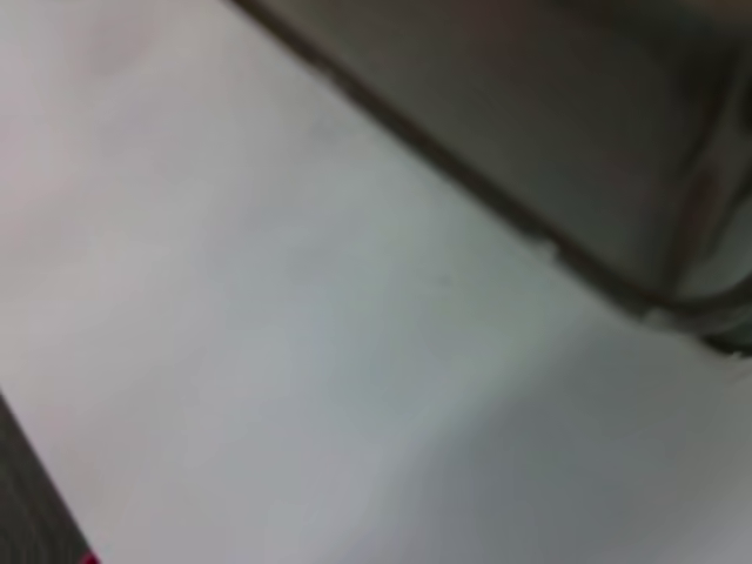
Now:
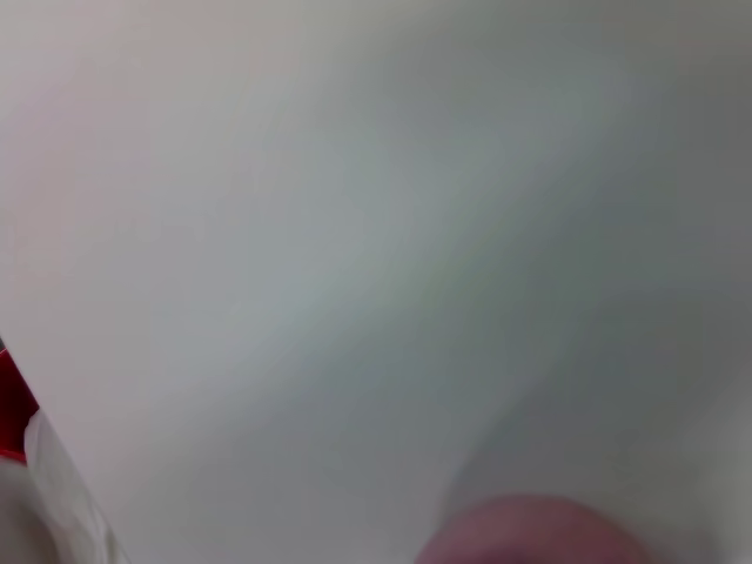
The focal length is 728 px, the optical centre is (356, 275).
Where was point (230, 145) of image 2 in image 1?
[258, 425]
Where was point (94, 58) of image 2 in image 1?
[163, 373]
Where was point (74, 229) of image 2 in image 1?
[150, 496]
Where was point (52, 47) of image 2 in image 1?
[134, 368]
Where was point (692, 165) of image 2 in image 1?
[572, 416]
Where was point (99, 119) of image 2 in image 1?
[166, 415]
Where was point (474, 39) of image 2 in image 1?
[416, 339]
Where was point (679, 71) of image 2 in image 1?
[554, 352]
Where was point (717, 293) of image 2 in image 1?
[601, 508]
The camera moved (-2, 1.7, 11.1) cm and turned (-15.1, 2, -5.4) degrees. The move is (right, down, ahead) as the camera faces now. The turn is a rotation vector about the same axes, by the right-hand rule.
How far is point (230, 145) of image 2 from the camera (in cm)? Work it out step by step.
Match in image 1: (258, 425)
Lens distortion: small
Corrected for the turn = (258, 425) rotated by (15.1, -2, 5.4) degrees = (229, 221)
Parallax in y = 221 − 145 = 76 px
Pixels from centre = 221 − 275 = -54 px
Depth = (focal length × move down − pixels from centre × move ahead) / parallax = (728 × 1.7 − (-54) × 11.1) / 76 = (1237.6 − (-599.4)) / 76 = 1837 / 76 = 24.2 cm
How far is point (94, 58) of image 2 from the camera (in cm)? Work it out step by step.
Match in image 1: (163, 373)
Lens distortion: small
Corrected for the turn = (163, 373) rotated by (15.1, -2, 5.4) degrees = (136, 160)
Parallax in y = 160 − 58 = 102 px
Pixels from centre = 160 − 275 = -115 px
Depth = (focal length × move down − pixels from centre × move ahead) / parallax = (728 × 1.7 − (-115) × 11.1) / 102 = (1237.6 − (-1276.5)) / 102 = 2514.1 / 102 = 24.6 cm
